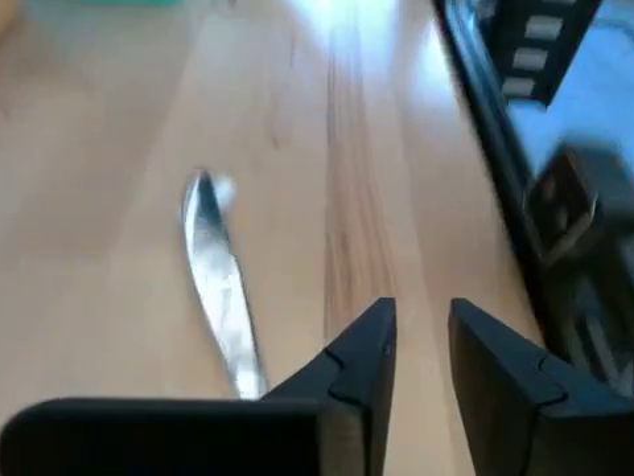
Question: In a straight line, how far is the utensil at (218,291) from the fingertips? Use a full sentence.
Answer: Right now, the utensil at (218,291) is 4.4 in from the gripper tips.

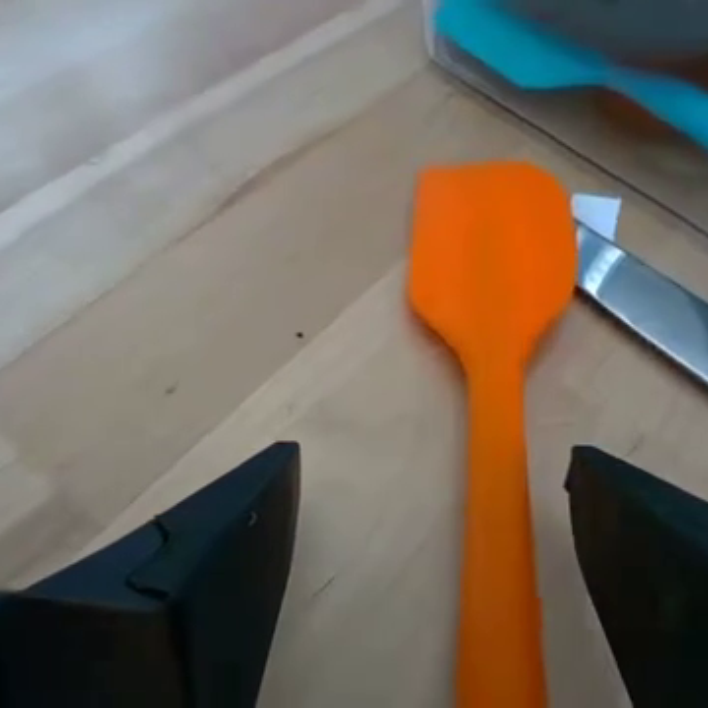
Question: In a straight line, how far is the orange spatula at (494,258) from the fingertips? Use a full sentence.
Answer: Right now, the orange spatula at (494,258) is 2.0 in from the gripper tips.

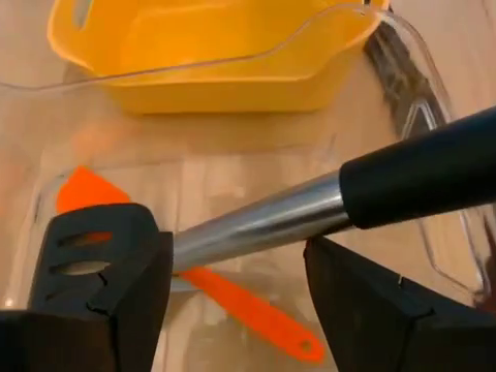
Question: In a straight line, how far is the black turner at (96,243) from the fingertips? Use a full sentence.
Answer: Right now, the black turner at (96,243) is 5.4 in from the gripper tips.

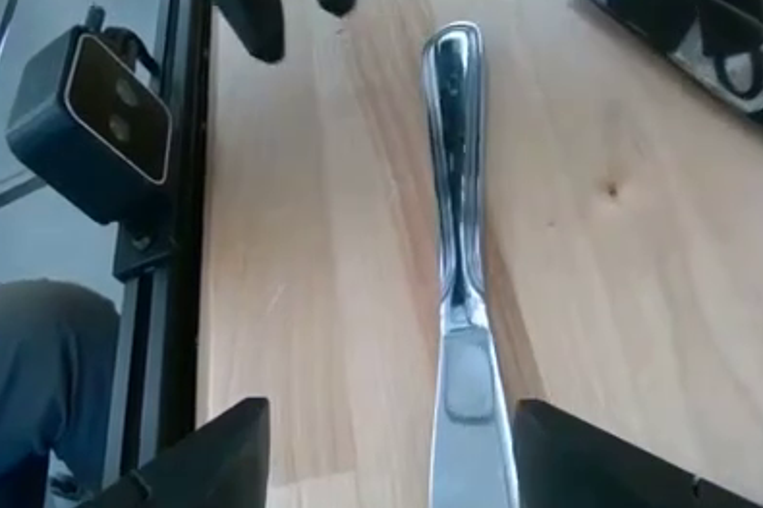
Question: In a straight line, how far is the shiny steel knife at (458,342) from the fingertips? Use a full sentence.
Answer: Right now, the shiny steel knife at (458,342) is 1.8 in from the gripper tips.

